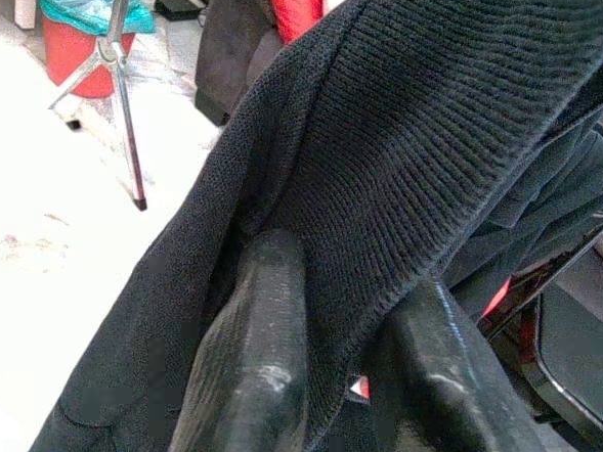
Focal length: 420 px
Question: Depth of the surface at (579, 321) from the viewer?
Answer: ~923mm

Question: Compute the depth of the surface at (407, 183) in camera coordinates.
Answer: ~72mm

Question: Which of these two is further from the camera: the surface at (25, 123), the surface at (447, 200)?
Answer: The surface at (25, 123)

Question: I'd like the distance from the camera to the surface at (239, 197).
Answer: ~107mm

